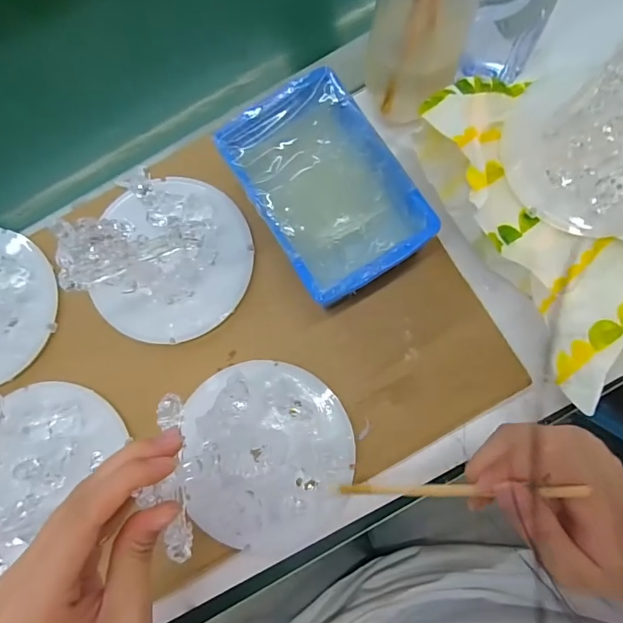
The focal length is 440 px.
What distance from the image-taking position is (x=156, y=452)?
199 millimetres

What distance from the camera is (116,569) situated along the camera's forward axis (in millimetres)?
184

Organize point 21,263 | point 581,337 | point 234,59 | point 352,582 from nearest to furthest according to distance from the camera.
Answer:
point 581,337
point 21,263
point 352,582
point 234,59

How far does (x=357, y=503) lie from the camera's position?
30.3cm

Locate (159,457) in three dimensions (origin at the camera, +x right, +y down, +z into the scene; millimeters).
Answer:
(-69, 67, 197)

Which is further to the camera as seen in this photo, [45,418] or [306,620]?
[306,620]

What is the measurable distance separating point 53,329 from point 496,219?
352mm

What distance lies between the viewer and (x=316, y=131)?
1.018 ft

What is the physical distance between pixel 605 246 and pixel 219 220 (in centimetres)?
28.8

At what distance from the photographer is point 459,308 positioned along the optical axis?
329 millimetres

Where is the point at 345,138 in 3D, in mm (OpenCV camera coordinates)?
(23, -116, 308)

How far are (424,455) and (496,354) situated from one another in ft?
0.297

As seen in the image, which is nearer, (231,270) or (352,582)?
(231,270)

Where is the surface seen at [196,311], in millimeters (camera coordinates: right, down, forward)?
(-88, 1, 340)

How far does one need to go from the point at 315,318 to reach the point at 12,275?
239mm

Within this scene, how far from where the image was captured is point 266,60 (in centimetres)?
70.0

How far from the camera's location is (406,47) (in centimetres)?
30.6

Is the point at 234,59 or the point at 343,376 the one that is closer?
the point at 343,376

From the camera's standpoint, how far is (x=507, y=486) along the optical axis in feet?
0.672

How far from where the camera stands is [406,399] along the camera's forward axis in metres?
0.323

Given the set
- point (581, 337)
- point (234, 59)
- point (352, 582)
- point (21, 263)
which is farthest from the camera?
point (234, 59)

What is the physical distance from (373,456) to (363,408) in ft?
0.114

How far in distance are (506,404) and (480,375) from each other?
0.027 meters
